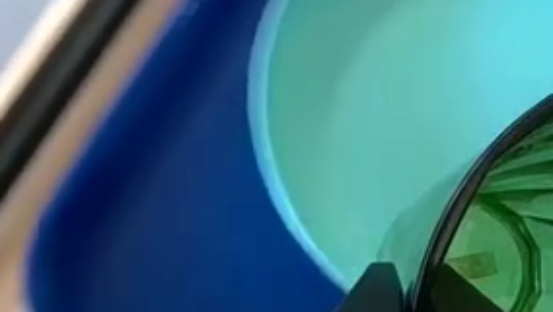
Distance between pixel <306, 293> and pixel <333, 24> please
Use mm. It's about 141 millimetres.
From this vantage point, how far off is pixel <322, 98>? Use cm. Looks like 33.1 centimetres.
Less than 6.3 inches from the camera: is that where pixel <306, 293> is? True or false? false
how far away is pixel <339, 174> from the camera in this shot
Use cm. Roughly 32.0 centimetres.
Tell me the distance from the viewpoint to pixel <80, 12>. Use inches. 14.3 inches.
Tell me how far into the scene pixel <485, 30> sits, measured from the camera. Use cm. About 33.8 centimetres from the camera.
